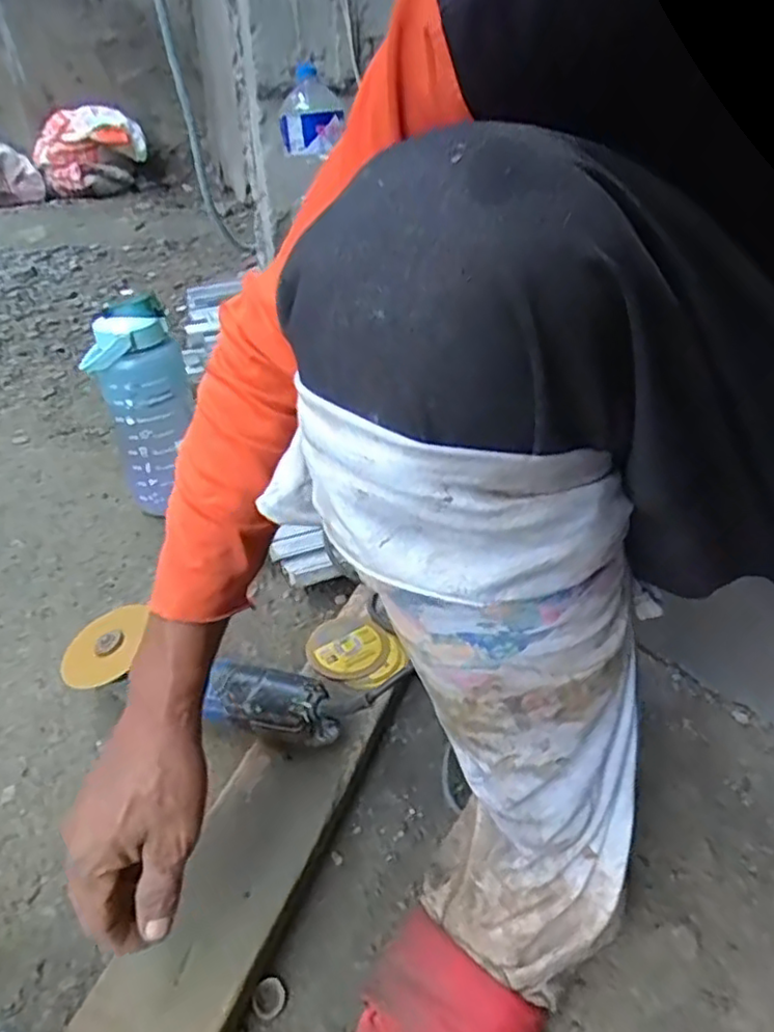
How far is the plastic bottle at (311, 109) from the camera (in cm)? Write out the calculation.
Edge pixels: (309, 60), (309, 156)
Physical size ≈ 15.1 cm
Size in the image = 156 − 60 = 96 px
Focal length ≈ 680 px
Depth = focal length × physical size / size in the image = 680 × 15.1 / 96 = 107.0 cm
